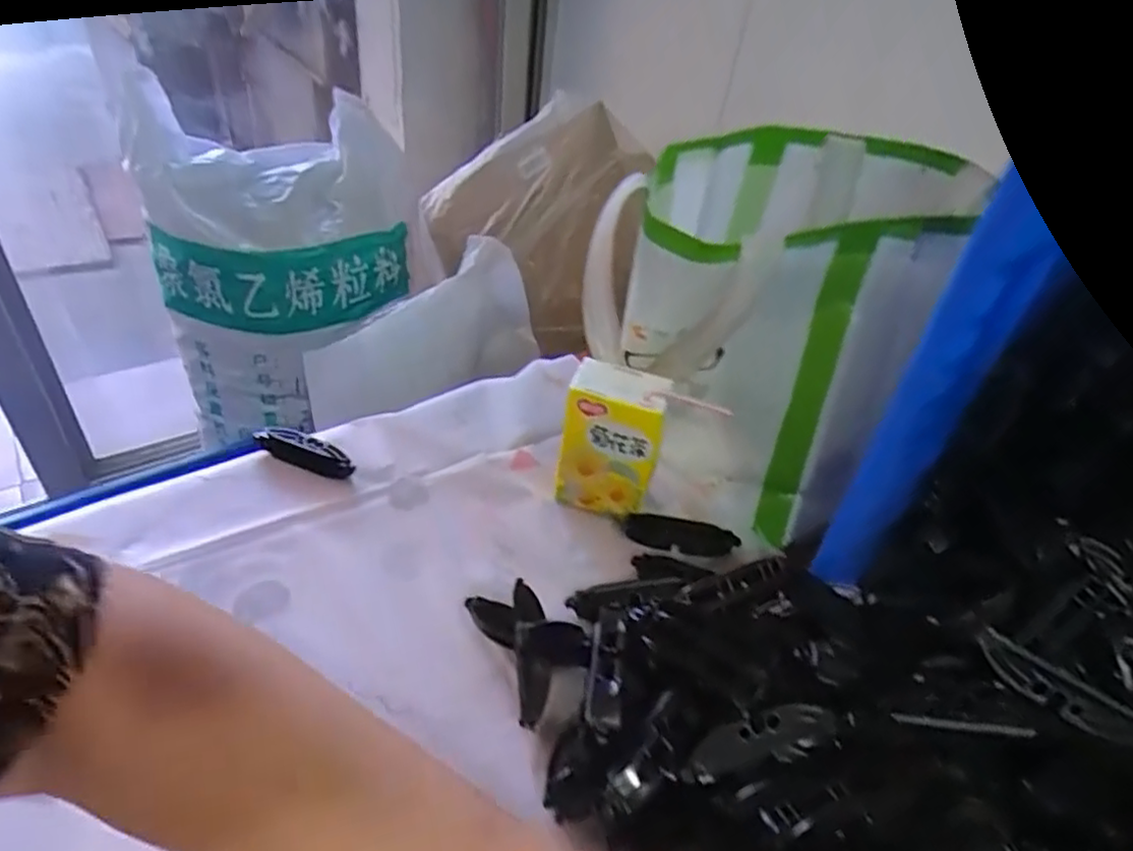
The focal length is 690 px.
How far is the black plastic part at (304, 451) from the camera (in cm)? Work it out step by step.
Edges: (254, 432), (354, 471)
Real size ~ 8.1 cm
Size in pixels = sqrt((354 - 254)**2 + (471 - 432)**2) = 107 px
Depth = focal length * real size / size in pixels = 690 * 8.1 / 107 = 52.2 cm
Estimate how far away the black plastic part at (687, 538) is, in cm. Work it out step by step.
Edges: (619, 522), (741, 544)
Real size ~ 8.9 cm
Size in pixels = sqrt((741 - 619)**2 + (544 - 522)**2) = 124 px
Depth = focal length * real size / size in pixels = 690 * 8.9 / 124 = 49.5 cm
